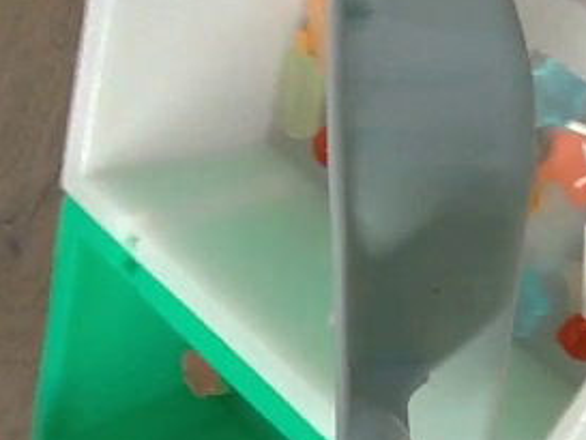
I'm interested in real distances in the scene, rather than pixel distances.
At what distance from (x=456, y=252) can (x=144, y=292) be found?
0.164 meters

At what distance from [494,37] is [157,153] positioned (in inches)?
7.33

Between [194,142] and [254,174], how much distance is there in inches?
0.85

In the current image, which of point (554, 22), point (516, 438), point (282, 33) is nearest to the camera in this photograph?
point (554, 22)

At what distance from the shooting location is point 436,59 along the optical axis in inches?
3.82

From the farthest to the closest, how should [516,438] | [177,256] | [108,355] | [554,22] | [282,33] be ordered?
[108,355], [282,33], [177,256], [516,438], [554,22]

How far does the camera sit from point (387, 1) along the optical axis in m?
0.100

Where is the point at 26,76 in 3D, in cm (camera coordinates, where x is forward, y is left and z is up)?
(42.3, 12.5, 6.7)

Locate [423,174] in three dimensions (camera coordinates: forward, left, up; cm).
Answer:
(9.6, -1.5, 0.5)

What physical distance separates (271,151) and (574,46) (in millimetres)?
169

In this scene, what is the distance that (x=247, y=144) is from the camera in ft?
0.961

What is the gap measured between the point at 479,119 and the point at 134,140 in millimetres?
183

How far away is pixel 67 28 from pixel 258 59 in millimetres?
145

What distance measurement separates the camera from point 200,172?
275 mm

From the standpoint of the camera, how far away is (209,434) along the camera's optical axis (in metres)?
0.337

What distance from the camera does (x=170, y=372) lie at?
1.076 feet

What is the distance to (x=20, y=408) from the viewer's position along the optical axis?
0.525 meters

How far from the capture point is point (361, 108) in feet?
0.312

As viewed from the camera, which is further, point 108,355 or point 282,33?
point 108,355

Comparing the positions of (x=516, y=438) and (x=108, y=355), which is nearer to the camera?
(x=516, y=438)

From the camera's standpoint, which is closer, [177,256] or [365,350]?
[365,350]

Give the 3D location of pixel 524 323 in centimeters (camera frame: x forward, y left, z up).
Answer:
(23.6, -6.7, -3.0)

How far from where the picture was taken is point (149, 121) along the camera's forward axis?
26.5 centimetres
